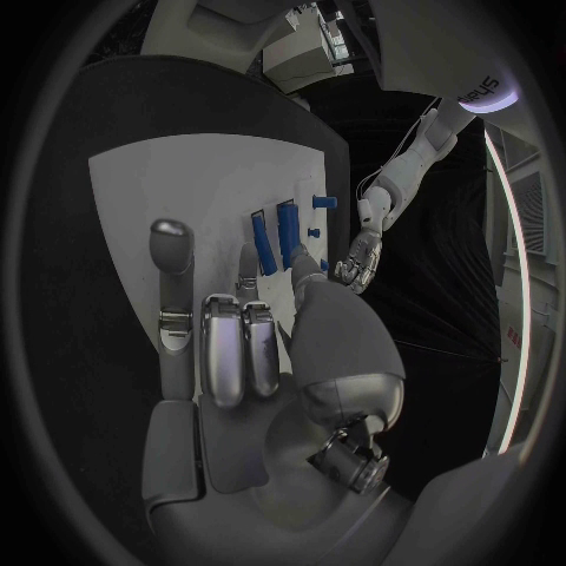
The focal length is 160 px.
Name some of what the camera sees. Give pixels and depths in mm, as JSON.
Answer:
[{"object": "slim blue bar", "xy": [263, 242], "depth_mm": 154}]

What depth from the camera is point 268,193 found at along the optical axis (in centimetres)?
17.6

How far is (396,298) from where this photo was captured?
70.4 cm

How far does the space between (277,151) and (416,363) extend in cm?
93.8

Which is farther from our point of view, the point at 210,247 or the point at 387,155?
the point at 387,155

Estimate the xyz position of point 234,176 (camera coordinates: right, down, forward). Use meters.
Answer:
(-0.042, -0.080, 0.133)

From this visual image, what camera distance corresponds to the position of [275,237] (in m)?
0.175

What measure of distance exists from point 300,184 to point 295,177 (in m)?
0.011

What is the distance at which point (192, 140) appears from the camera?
94mm

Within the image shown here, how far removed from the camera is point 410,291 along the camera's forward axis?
26.35 inches

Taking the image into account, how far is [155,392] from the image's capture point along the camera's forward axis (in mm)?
94

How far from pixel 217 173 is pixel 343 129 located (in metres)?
1.408

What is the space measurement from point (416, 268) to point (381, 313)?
283 millimetres

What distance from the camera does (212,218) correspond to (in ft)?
0.401

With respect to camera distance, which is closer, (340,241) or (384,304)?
(340,241)

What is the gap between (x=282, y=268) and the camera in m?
0.193

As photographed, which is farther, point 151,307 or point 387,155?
point 387,155

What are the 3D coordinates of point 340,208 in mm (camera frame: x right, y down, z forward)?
(196, -192, 468)
